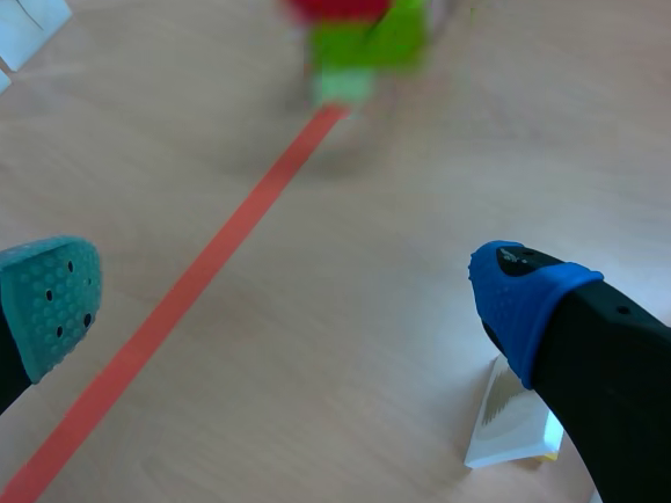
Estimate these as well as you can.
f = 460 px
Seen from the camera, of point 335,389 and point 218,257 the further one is point 218,257.
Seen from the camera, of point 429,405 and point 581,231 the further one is point 581,231.
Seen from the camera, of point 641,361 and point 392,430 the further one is point 392,430.
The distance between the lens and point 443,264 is 31 centimeters.
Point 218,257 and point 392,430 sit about 16 centimeters from each other.
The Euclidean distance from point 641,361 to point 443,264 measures 24 centimeters.
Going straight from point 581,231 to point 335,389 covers 20 centimeters.
